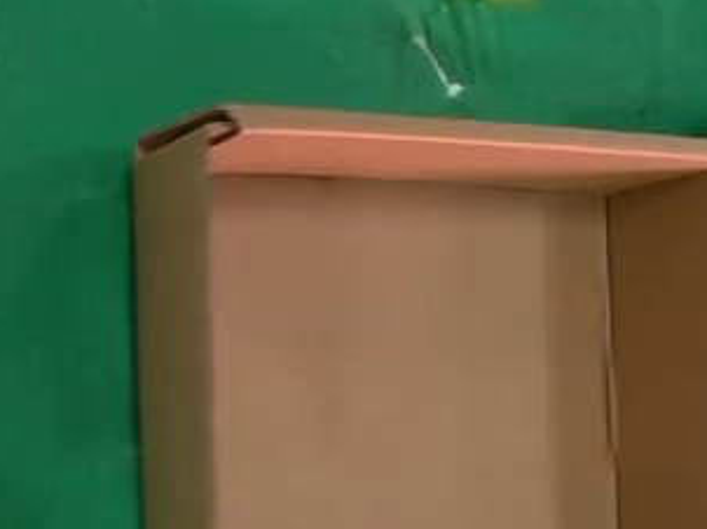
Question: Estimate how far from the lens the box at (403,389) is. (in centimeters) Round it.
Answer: 29

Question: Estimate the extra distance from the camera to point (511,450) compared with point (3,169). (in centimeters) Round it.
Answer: 8

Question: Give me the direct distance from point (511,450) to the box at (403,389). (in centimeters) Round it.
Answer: 5

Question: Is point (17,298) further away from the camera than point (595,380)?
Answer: no

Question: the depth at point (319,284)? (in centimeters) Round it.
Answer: 27

